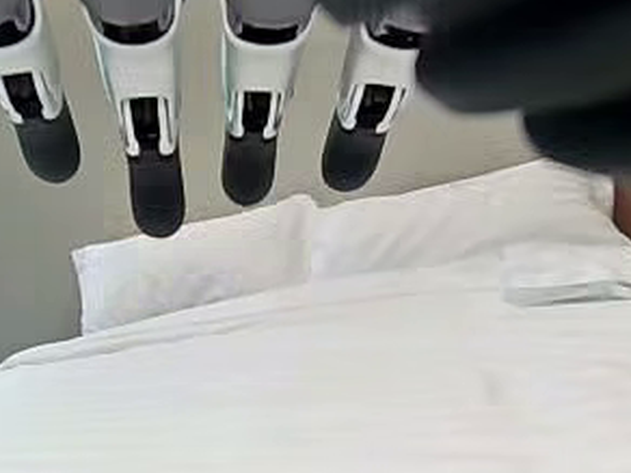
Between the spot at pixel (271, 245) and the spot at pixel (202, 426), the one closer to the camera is the spot at pixel (202, 426).
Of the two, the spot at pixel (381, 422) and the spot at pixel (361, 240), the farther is the spot at pixel (361, 240).
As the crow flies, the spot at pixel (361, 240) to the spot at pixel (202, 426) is 0.905 m.
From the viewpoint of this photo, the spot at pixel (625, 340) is 0.690 m away.
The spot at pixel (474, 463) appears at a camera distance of 0.432 m.
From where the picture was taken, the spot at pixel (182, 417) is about 0.577 m away.
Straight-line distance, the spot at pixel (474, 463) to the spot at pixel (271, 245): 1.069 m.
